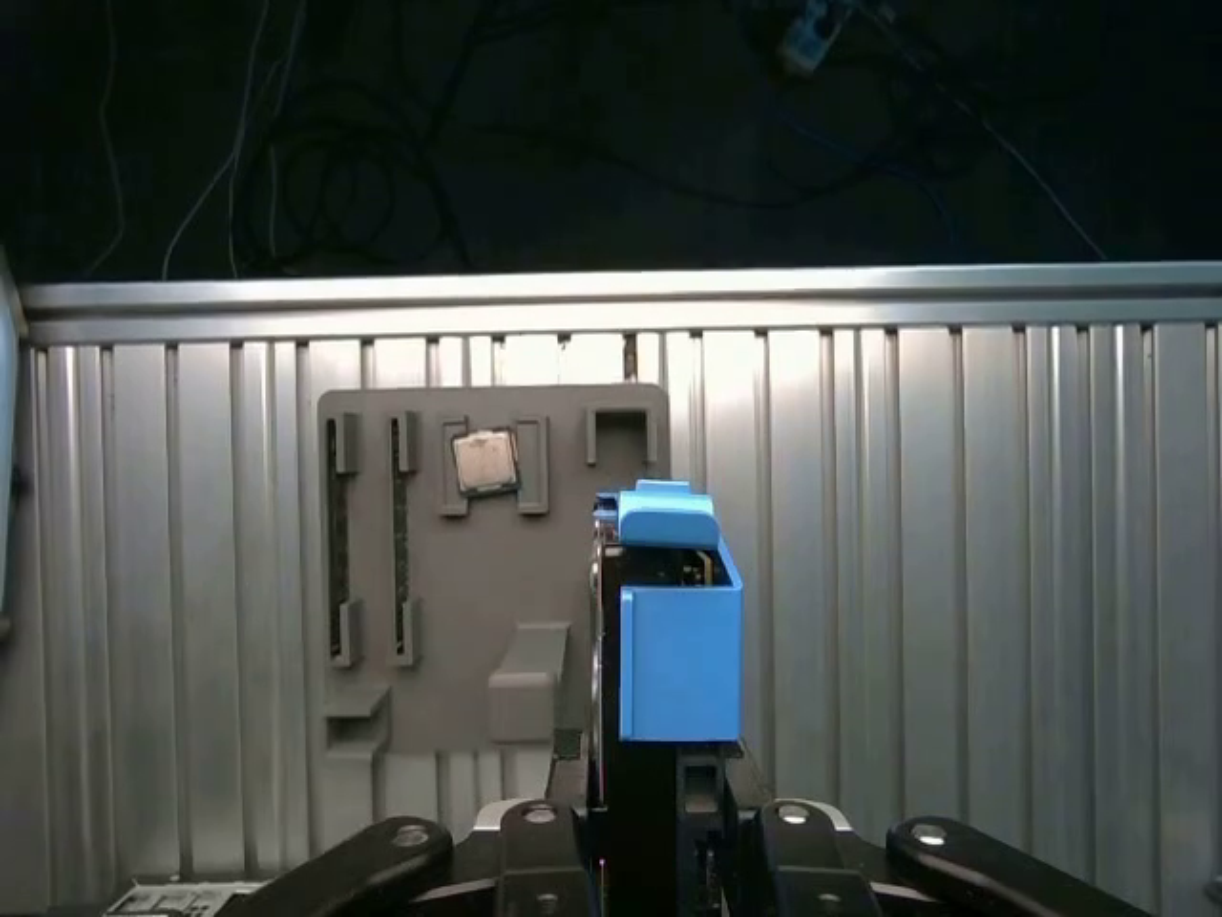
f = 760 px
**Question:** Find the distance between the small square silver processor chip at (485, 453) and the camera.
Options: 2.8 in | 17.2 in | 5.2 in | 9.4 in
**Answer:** 17.2 in

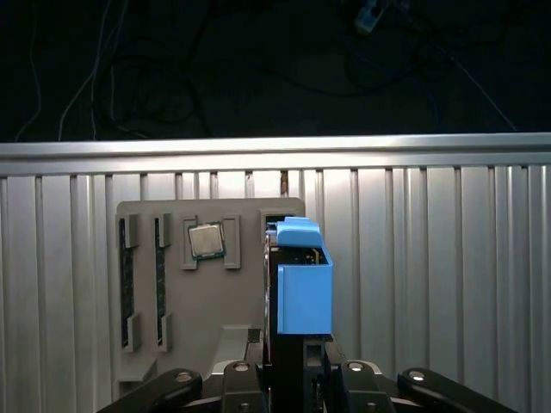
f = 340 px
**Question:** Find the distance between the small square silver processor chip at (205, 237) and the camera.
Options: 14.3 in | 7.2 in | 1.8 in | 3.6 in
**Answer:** 14.3 in

